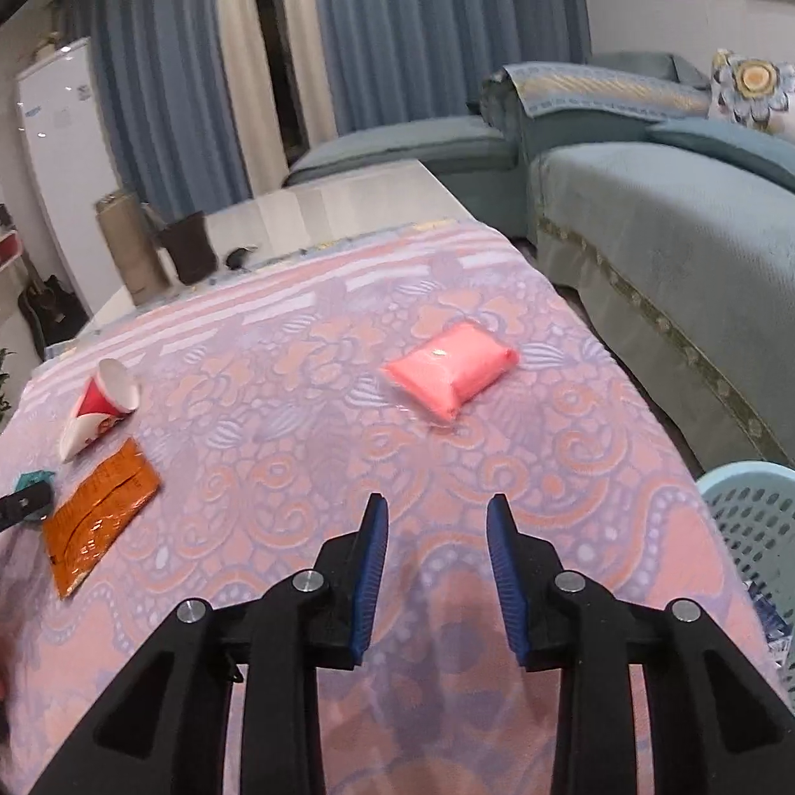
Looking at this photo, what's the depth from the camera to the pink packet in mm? 196 millimetres
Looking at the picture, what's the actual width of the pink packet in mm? 55 millimetres
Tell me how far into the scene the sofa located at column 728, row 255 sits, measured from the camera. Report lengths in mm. 369 millimetres
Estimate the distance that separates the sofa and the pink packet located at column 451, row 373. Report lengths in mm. 438 millimetres
